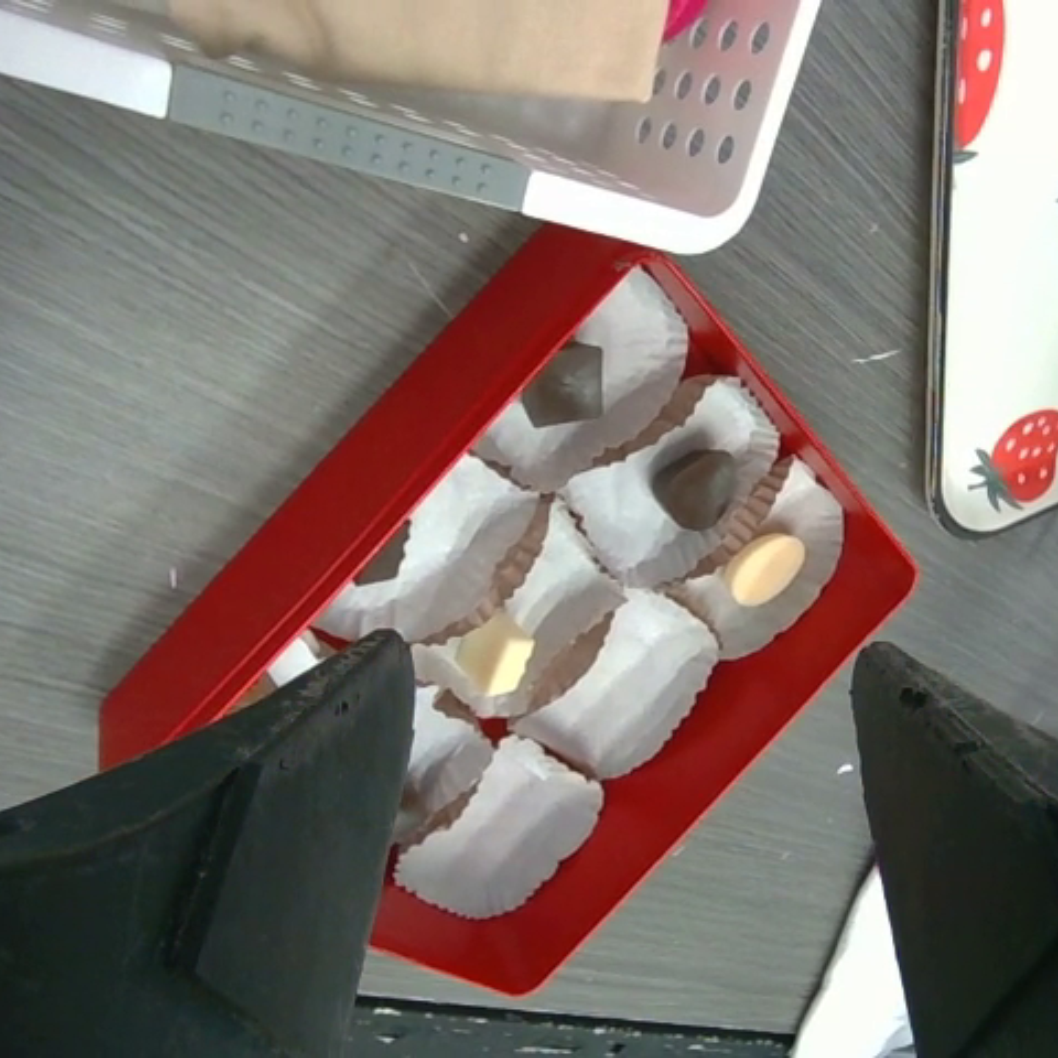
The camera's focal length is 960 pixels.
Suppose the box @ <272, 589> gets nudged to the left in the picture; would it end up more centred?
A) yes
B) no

B

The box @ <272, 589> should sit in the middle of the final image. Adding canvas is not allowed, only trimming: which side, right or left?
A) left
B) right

B

